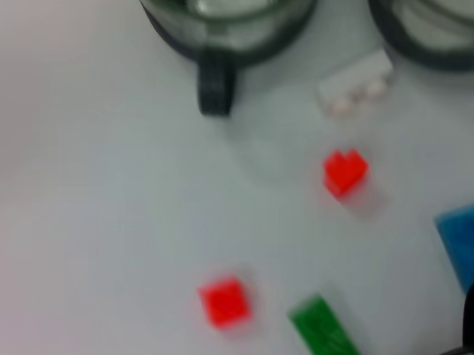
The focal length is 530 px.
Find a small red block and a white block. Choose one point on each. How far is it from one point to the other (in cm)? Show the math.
Small red block: pixel (224, 301), depth: about 21.9 cm
White block: pixel (356, 85), depth: about 23.5 cm
Offset across the image: about 10.8 cm
Depth offset = 23.5 - 21.9 = 1.6 cm
Straight-line distance = sqrt(offset across the image^2 + depth offset^2) = sqrt(10.8^2 + 1.6^2) = 10.9 cm
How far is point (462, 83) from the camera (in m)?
0.239
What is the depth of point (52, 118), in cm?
23.7
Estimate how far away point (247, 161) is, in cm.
23.2
